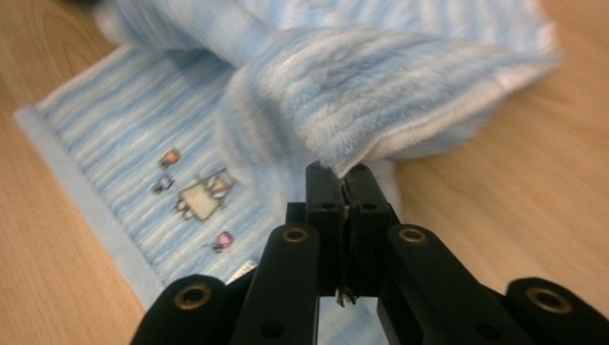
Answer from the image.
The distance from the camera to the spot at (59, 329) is 15.3 cm.
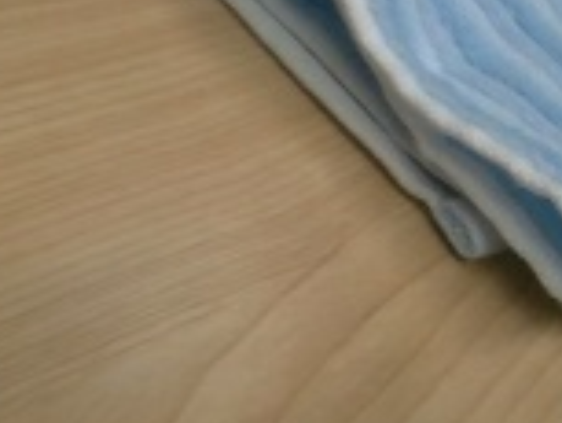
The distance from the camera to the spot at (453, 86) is 18.4 cm.
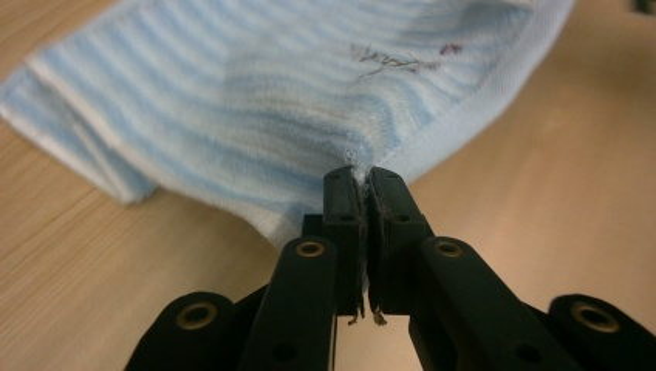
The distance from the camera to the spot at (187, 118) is 20.3 cm.
